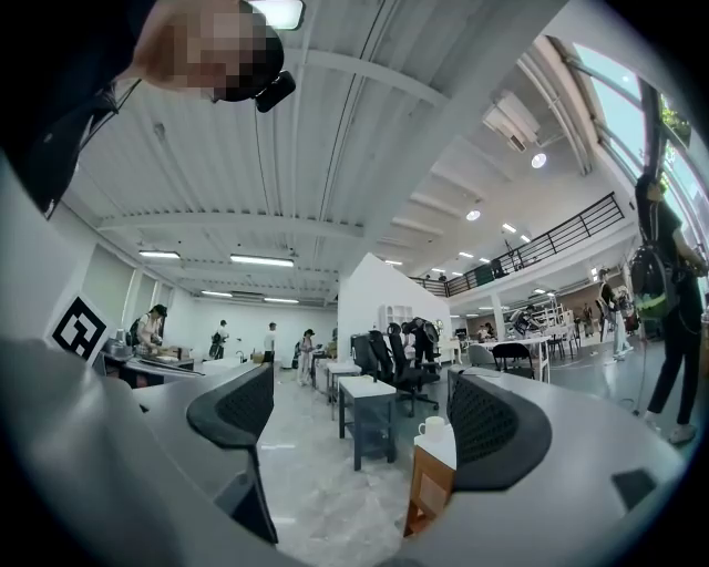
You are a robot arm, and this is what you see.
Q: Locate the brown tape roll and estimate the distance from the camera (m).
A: I don't see the brown tape roll anywhere in the frame.
Q: depth of the spot at (390, 297)
In m, please.
A: Maybe 4.58 m.
Q: Does this frame include the mug? Yes or no?
A: yes
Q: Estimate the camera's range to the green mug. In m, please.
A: I don't see any green mug in this image.
